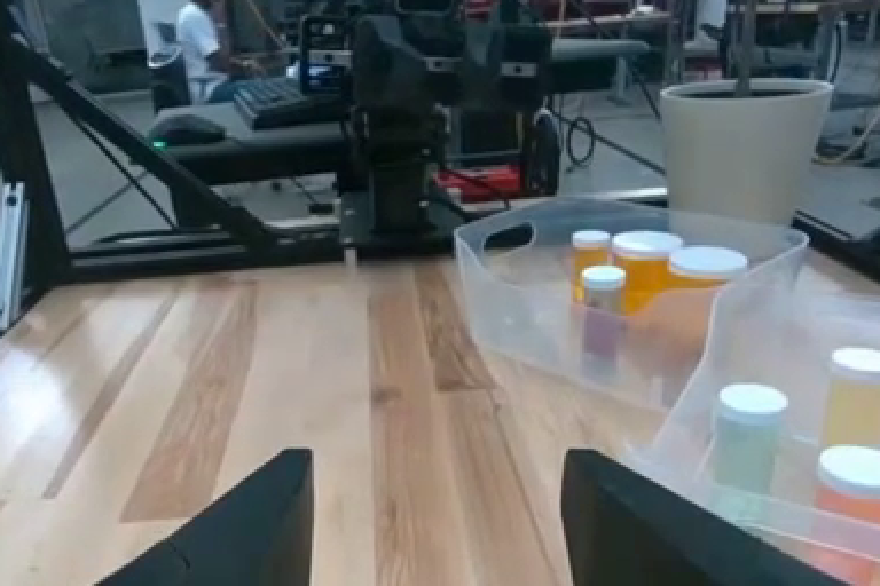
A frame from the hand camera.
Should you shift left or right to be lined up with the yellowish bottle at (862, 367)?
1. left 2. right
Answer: 2. right
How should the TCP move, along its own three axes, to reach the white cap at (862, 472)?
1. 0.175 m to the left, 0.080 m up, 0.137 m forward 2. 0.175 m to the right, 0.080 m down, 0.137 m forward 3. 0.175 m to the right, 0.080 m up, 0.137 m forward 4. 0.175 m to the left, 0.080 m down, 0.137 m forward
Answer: 2. 0.175 m to the right, 0.080 m down, 0.137 m forward
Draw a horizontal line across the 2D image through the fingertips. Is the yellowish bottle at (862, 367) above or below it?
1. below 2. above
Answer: 2. above
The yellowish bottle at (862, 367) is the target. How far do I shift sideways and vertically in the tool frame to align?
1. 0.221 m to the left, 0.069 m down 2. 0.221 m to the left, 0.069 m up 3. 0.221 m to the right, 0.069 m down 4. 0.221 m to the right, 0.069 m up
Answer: 3. 0.221 m to the right, 0.069 m down
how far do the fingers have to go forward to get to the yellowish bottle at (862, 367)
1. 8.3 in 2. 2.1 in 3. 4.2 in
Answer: 1. 8.3 in
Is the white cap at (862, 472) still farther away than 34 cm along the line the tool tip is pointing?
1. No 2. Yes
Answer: 1. No
